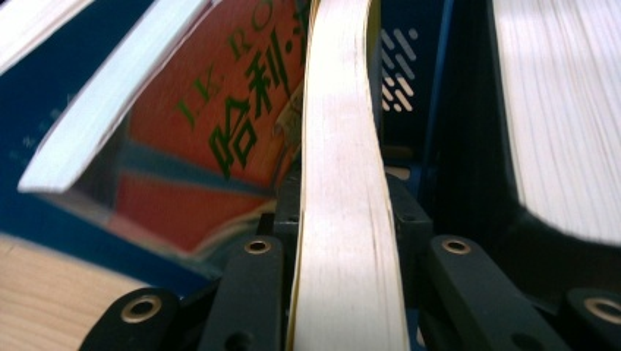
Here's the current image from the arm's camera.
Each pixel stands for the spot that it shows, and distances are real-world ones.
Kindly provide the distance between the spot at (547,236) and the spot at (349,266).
The estimated distance from the spot at (349,266) to the spot at (547,236) is 4.4 cm.
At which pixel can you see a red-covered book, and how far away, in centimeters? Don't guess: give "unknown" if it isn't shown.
(220,138), 9.8 cm
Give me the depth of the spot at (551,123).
The depth of the spot at (551,123) is 8.2 cm.
